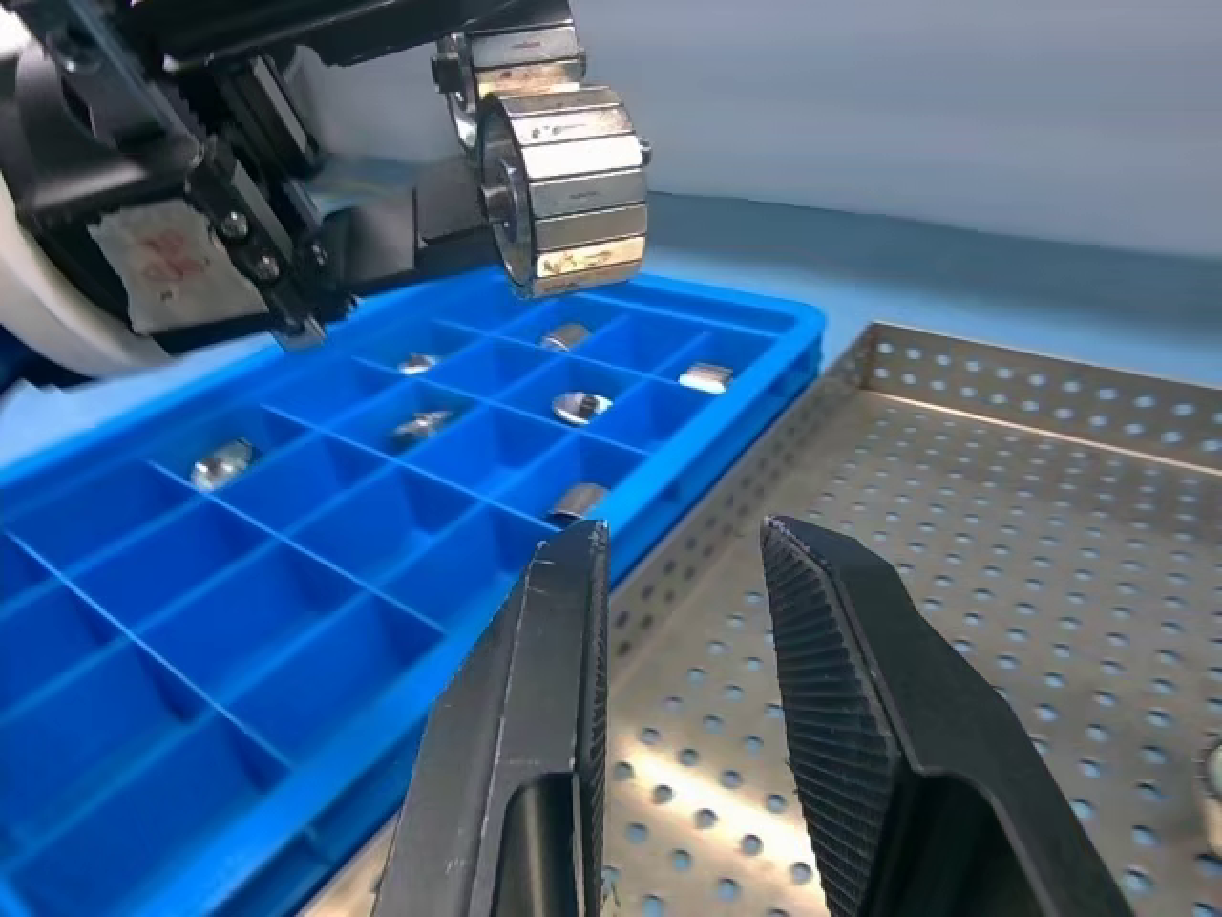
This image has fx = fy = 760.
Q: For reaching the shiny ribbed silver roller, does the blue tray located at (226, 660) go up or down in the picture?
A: up
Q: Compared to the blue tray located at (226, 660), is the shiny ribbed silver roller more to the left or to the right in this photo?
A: right
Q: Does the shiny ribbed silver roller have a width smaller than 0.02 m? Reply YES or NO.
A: NO.
